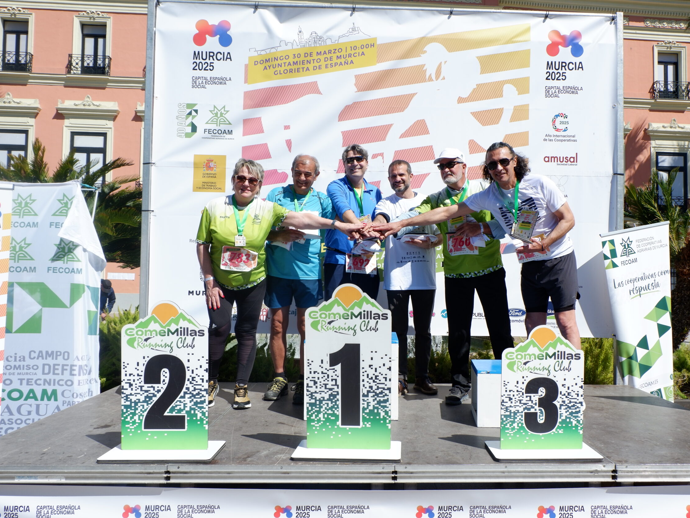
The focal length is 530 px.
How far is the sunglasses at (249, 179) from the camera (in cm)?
326.4
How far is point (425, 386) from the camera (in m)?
3.95
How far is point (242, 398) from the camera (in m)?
3.40
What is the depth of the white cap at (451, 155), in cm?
358.0
